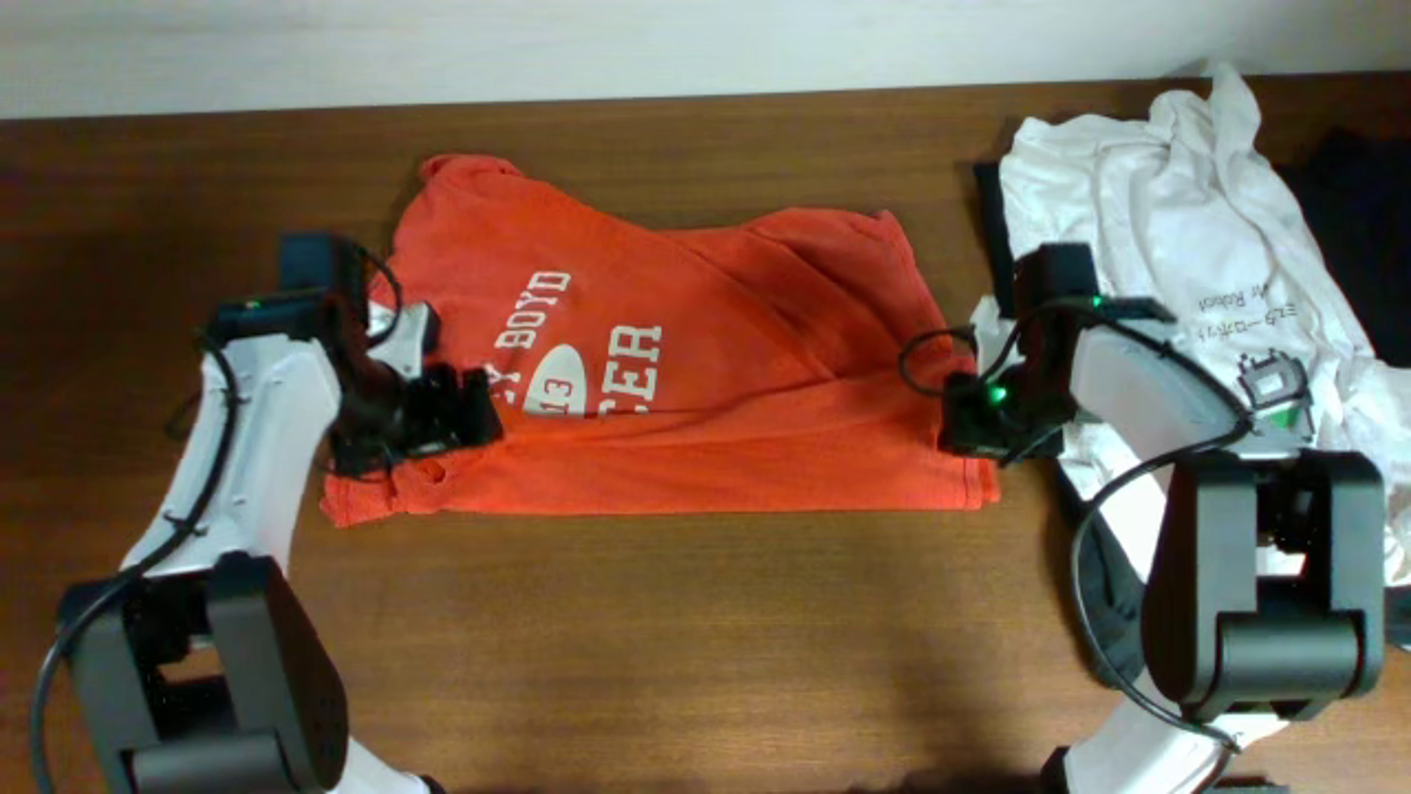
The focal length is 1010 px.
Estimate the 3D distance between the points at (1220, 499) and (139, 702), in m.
0.502
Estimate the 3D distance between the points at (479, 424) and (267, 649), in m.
0.348
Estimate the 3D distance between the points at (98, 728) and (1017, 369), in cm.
64.7
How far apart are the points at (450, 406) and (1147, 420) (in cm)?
48.5
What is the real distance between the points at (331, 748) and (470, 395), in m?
0.345
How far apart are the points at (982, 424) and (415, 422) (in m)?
0.454
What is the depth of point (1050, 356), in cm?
68.8
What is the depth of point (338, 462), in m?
0.774
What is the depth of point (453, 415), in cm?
76.3
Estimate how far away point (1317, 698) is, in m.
0.490
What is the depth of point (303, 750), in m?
0.456
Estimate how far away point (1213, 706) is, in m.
0.496
